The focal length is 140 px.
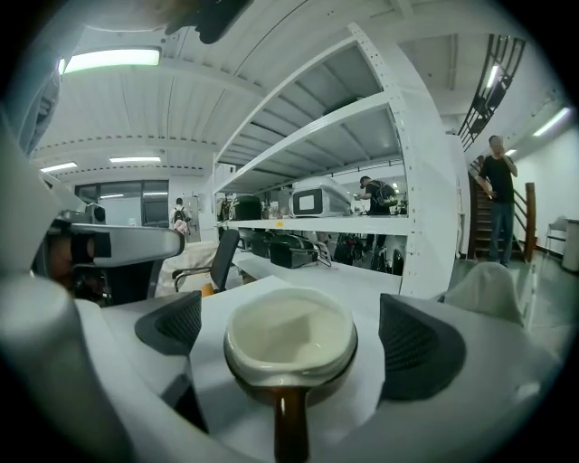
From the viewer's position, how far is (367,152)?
0.735 metres

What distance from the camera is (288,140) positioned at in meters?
0.600

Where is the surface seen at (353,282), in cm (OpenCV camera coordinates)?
(39.0, 32.9, 75.0)

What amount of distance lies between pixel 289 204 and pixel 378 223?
61.1cm

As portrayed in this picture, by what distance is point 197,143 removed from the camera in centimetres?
241.8

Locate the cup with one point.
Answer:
(289,336)

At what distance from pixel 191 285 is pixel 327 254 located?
4.706 ft

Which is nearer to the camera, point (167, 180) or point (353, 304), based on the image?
point (353, 304)

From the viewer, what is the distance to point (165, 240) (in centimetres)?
8.5

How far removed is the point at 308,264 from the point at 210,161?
4.145m

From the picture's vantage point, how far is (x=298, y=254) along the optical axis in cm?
101.4

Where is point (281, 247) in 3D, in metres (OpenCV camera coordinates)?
(-0.056, 0.147, 1.053)

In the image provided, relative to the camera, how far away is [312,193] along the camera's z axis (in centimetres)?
73.2

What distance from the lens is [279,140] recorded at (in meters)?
1.264

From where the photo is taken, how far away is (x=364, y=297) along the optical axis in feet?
1.913

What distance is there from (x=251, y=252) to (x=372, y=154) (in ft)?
4.772

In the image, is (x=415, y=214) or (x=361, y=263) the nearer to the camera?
(x=415, y=214)

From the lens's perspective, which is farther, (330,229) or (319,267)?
(319,267)

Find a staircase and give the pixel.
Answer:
(484, 222)
